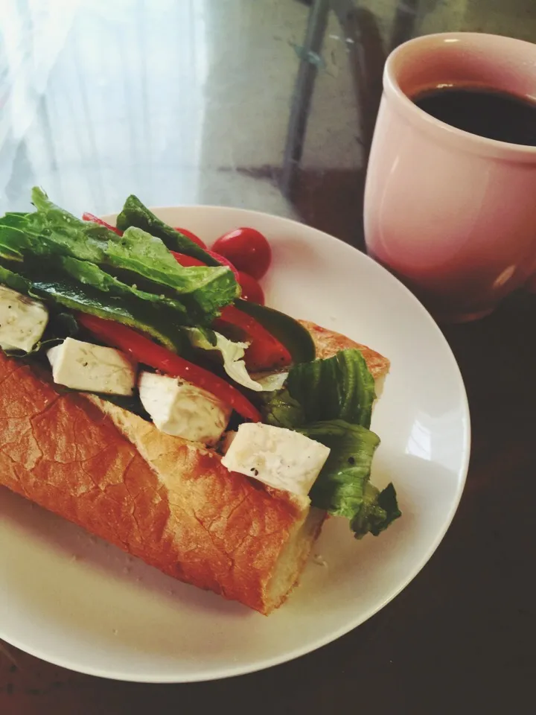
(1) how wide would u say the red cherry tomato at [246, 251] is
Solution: 2.7 centimetres.
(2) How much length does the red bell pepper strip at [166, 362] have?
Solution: 7.9 centimetres.
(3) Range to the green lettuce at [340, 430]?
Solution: 34.8 centimetres.
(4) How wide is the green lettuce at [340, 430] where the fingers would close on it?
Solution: 3.9 centimetres.
